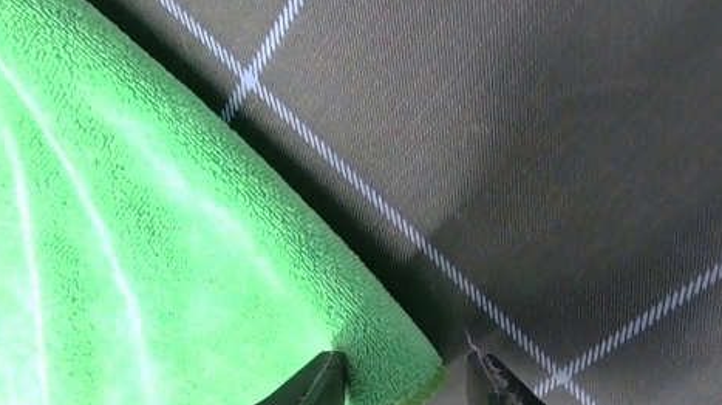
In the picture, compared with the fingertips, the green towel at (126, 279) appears higher.
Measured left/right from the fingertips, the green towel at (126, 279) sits 7.9 cm left.
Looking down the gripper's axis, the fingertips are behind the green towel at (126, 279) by 3.0 cm.
